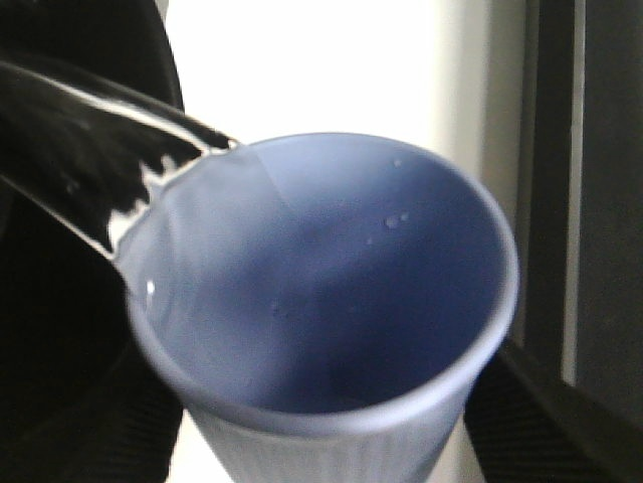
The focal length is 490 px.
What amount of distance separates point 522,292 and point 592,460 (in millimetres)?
251

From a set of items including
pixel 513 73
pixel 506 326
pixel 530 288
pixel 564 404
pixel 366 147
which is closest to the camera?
pixel 564 404

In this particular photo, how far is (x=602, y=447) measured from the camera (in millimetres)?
68

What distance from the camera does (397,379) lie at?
162mm

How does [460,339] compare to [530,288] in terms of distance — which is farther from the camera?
[530,288]

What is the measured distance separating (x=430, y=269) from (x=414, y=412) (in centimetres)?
6.7

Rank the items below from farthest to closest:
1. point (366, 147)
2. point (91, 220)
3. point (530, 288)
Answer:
point (530, 288) > point (366, 147) > point (91, 220)

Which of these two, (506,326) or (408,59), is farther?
(408,59)

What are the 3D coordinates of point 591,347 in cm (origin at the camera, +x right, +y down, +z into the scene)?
(16.6, 7.3, 31.0)

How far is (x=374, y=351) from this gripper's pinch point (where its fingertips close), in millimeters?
54

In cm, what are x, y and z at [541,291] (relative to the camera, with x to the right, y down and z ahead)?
(12.9, 3.6, 29.7)

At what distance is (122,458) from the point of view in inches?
3.23

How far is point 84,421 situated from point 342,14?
0.40 metres

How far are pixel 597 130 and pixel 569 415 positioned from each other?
28.0 cm

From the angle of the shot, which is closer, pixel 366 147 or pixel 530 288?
pixel 366 147

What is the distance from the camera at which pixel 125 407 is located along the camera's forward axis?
0.08m

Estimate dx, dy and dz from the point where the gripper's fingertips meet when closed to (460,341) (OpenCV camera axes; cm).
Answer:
(3.4, -0.3, 1.0)

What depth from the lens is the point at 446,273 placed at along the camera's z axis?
0.14 m

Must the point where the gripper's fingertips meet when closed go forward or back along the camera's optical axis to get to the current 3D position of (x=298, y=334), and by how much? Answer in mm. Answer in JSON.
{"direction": "forward", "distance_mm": 51}

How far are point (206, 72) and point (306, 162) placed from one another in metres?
0.31

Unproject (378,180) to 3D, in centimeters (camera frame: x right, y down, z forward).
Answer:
(1.6, -1.5, 14.9)

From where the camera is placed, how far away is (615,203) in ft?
1.00

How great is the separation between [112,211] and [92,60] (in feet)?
0.30

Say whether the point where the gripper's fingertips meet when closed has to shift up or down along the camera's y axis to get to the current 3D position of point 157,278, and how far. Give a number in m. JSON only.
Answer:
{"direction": "up", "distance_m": 0.020}

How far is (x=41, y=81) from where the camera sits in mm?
130

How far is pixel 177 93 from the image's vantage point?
0.20 meters

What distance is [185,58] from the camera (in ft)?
1.42
